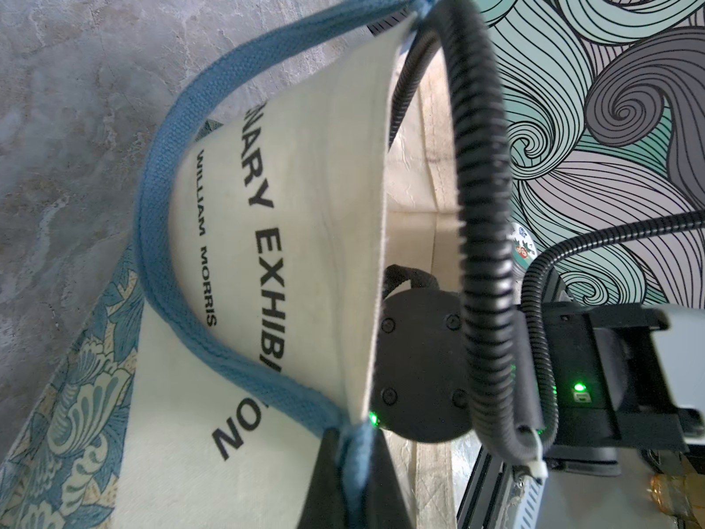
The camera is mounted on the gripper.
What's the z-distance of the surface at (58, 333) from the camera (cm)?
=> ~22.2 cm
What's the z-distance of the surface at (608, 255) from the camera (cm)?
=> ~60.2 cm
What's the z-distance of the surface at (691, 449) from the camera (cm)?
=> ~14.5 cm
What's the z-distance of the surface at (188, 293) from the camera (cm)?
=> ~13.5 cm
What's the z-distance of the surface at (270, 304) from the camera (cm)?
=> ~11.1 cm
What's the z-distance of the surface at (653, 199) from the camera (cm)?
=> ~52.4 cm
